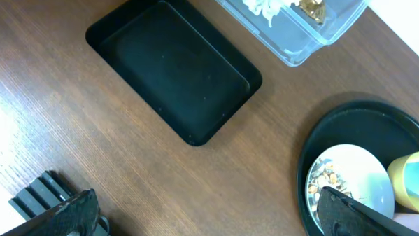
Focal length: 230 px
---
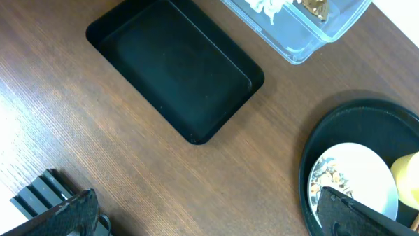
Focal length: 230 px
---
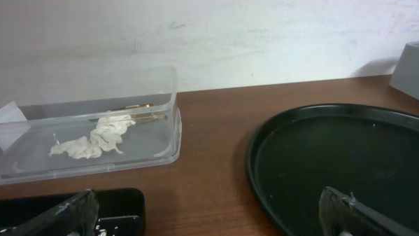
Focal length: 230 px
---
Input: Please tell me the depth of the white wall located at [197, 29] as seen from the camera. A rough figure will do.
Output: 56cm
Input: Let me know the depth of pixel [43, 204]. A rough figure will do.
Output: 28cm
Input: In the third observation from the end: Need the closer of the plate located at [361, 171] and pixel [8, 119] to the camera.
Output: pixel [8, 119]
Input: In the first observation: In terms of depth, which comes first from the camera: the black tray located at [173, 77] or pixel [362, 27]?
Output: the black tray located at [173, 77]
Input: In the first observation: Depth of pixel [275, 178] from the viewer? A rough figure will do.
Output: 42cm
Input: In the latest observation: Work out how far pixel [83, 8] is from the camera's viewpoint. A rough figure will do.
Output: 51cm
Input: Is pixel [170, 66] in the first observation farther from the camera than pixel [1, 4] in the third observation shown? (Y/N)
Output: N
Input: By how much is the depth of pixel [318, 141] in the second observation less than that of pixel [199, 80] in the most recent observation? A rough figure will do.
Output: 18cm
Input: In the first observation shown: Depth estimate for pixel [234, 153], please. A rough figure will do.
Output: 41cm
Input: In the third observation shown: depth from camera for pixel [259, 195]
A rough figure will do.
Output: 29cm
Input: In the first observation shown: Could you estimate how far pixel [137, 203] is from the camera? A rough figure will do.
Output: 36cm
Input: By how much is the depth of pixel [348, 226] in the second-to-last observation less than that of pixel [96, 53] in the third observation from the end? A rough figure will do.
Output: 32cm
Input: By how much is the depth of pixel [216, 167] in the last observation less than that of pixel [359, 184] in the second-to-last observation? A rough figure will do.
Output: 6cm
